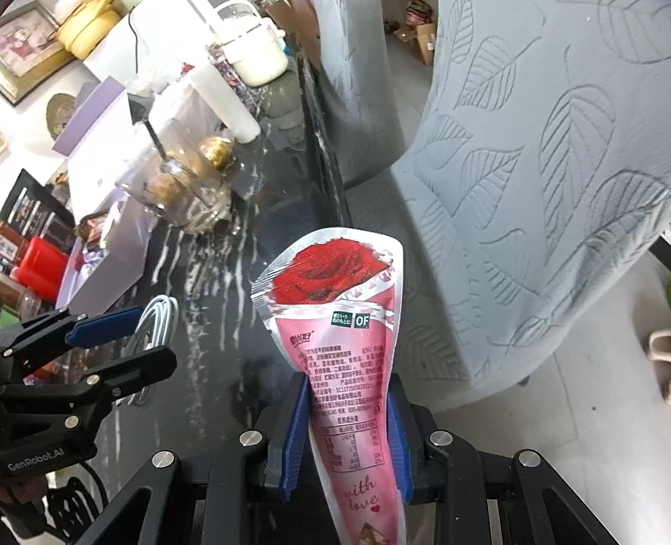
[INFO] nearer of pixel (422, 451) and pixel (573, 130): pixel (422, 451)
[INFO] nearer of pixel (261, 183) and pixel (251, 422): pixel (251, 422)
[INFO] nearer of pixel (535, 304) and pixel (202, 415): pixel (202, 415)
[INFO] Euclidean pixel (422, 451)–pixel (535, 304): 26 centimetres
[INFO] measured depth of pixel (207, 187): 27 centimetres
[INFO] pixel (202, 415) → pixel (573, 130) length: 38 centimetres
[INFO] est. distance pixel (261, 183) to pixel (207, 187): 6 centimetres
